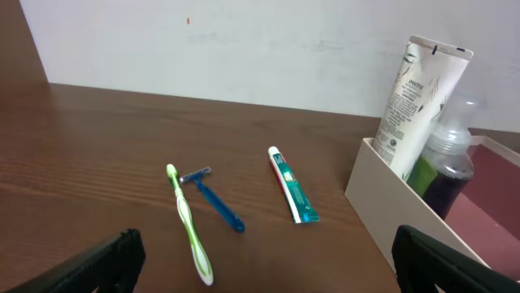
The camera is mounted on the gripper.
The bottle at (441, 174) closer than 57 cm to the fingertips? yes
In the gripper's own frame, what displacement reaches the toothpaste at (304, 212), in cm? right by 5, down by 14, forward by 18
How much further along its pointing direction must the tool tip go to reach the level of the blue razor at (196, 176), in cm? 25
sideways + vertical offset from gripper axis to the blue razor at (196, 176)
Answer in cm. left by 9, down by 13
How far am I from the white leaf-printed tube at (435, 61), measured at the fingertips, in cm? 25
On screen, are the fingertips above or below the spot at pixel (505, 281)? above
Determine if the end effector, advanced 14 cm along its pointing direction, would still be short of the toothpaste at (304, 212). yes
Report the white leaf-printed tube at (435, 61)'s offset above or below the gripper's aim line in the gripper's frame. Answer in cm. up by 4
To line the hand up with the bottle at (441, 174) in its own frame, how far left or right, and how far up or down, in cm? right by 19, down by 7
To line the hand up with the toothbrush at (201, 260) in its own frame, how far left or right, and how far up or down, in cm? left by 6, down by 14
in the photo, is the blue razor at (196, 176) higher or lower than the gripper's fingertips higher
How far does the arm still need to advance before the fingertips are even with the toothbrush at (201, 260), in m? 0.11
